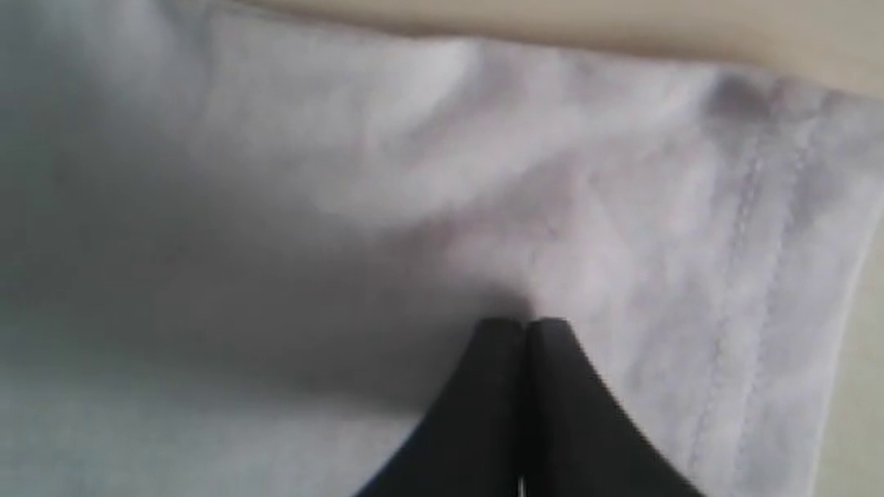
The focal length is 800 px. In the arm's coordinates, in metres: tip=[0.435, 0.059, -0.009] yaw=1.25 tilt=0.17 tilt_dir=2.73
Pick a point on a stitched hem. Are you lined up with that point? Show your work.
Stitched hem: pixel (760, 283)
Going straight down, the gripper lands at: (515, 351)
Offset right in the image: about 0.039 m
Offset up in the image: about 0.011 m
Image right, in the arm's axes = (cos(yaw), sin(yaw)) = (cos(1.25), sin(1.25)) = (0.315, 0.949)
Image up, in the arm's axes = (-sin(yaw), cos(yaw)) = (-0.949, 0.315)
Move = offset right * image right + offset up * image up = 0.039 * (0.315, 0.949) + 0.011 * (-0.949, 0.315) = (0.002, 0.040) m
Target = tip + move = (0.435, 0.059) + (0.002, 0.040) = (0.437, 0.099) m
Distance to move = sqrt(0.002^2 + 0.040^2) = 0.040 m
Lined up (within 0.02 m)? 0.040 >= 0.02, so no
